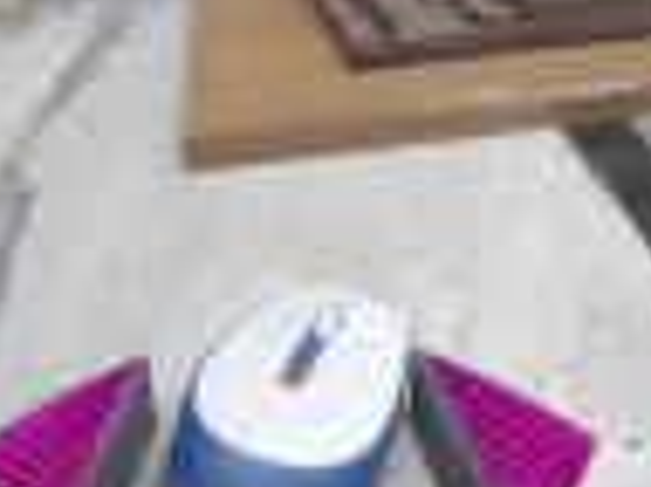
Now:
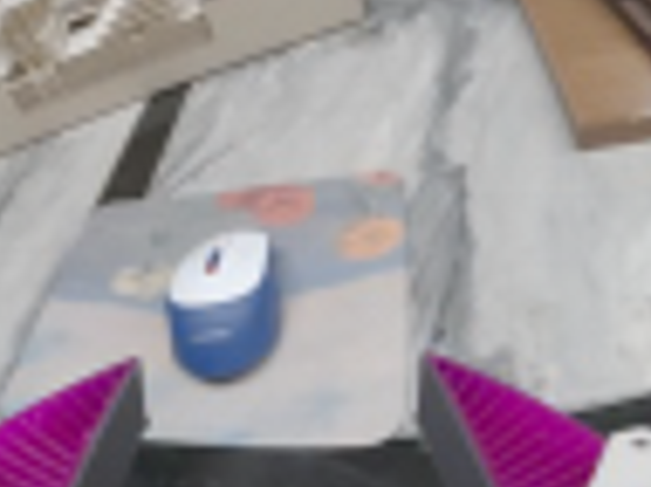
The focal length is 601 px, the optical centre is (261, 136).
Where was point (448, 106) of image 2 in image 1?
[56, 109]
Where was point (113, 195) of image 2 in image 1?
out of view
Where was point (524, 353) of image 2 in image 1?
hidden
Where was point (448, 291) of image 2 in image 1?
out of view
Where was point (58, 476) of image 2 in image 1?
on the gripper
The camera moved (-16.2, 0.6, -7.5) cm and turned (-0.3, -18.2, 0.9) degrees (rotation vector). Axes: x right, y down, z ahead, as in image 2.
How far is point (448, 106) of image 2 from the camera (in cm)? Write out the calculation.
Same point in image 1: (56, 109)
Lens distortion: too large to triangulate
Estimated depth: about 47.5 cm
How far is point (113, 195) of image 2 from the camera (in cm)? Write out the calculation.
Same point in image 1: out of view, so can't triangulate
Estimated depth: about 51.3 cm
